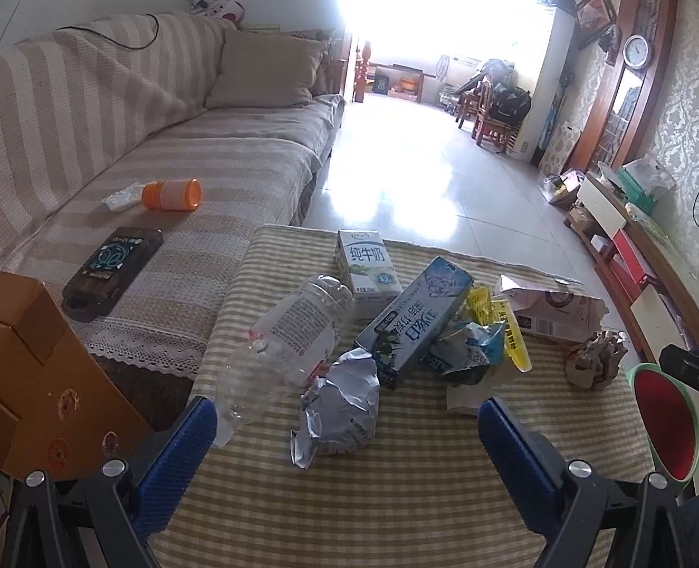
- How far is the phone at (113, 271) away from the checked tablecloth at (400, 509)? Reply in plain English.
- My estimate is 46.3 cm.
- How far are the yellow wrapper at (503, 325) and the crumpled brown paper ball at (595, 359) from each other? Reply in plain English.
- approx 16.5 cm
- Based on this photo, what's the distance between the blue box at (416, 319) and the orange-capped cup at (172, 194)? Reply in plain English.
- roughly 48.9 cm
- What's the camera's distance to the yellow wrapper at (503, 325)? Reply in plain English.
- Somewhere near 25.4 cm.
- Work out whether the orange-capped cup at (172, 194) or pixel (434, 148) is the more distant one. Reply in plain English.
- My answer is pixel (434, 148).
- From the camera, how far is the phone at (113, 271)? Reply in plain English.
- 37.9 cm from the camera.
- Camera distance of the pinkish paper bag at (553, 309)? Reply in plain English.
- The pinkish paper bag at (553, 309) sits about 35.3 cm away.
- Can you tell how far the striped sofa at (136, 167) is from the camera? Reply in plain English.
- The striped sofa at (136, 167) sits about 70.6 cm away.
